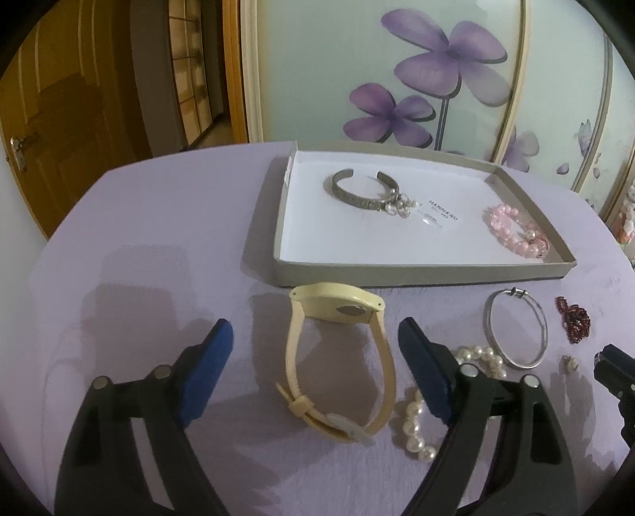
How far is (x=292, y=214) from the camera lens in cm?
20.4

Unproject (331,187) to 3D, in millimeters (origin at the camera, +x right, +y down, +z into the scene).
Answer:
(15, -71, 236)

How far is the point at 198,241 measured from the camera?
0.609 ft

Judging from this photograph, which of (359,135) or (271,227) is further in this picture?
(359,135)

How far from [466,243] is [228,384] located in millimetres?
213

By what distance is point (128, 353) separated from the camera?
116 mm

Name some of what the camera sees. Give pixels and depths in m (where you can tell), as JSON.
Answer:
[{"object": "pink bead bracelet", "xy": [518, 230]}, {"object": "grey cuff bracelet", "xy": [363, 191]}, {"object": "small pearl pendant", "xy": [570, 362]}, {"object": "cream watch", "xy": [341, 357], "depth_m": 0.126}, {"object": "grey tray", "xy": [397, 274], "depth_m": 0.143}]

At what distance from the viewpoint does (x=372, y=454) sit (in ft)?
0.293

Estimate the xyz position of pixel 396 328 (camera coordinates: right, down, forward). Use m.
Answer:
(0.048, 0.042, 0.137)

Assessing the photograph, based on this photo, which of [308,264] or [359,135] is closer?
[308,264]

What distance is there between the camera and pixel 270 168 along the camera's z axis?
0.268 metres

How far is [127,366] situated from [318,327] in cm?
13.0

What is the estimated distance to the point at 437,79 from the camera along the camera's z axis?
481 millimetres

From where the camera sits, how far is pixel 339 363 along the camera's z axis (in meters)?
0.124

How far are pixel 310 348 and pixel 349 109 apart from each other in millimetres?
643

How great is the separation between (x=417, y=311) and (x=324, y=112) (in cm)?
61.3

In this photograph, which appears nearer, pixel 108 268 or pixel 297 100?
pixel 108 268

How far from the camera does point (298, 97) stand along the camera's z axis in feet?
1.779
